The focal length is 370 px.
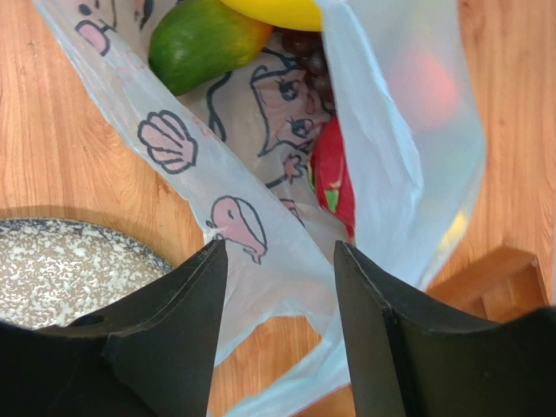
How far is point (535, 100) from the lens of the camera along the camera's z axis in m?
0.465

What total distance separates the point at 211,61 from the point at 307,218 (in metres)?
0.167

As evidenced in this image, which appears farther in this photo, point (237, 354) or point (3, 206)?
point (237, 354)

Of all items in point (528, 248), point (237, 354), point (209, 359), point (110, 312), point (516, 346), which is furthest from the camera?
point (528, 248)

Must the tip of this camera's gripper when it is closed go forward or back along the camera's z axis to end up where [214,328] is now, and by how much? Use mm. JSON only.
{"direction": "back", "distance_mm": 29}

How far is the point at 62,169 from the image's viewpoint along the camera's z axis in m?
0.312

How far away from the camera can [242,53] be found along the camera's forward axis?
11.72 inches

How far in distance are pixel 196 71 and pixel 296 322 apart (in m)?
0.266

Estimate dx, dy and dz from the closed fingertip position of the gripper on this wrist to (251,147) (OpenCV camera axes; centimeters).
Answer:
(-2.5, -7.3, 20.0)

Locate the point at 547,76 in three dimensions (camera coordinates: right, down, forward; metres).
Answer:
(0.343, -0.168, 0.466)

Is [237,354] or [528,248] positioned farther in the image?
[528,248]

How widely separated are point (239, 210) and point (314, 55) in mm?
160

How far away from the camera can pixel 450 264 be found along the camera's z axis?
451 millimetres

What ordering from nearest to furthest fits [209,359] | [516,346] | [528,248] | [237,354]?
[516,346] < [209,359] < [237,354] < [528,248]

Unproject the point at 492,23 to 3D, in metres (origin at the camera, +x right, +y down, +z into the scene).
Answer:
(0.251, -0.217, 0.430)

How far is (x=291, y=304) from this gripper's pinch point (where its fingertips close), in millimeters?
214

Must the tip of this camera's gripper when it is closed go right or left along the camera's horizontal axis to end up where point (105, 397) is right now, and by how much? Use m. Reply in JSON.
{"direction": "left", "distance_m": 0.027}

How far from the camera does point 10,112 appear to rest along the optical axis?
296 mm

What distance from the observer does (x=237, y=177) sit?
263mm

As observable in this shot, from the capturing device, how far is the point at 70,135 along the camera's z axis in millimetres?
311

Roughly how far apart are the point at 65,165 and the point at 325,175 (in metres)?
0.219

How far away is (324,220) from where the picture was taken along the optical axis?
0.373 meters

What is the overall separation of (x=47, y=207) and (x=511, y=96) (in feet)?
1.700

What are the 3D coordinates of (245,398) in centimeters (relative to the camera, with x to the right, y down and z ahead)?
(-3.4, 19.8, 38.8)

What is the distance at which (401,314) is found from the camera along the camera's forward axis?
0.248ft

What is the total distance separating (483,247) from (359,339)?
1.427 ft

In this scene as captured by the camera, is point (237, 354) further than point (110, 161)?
Yes
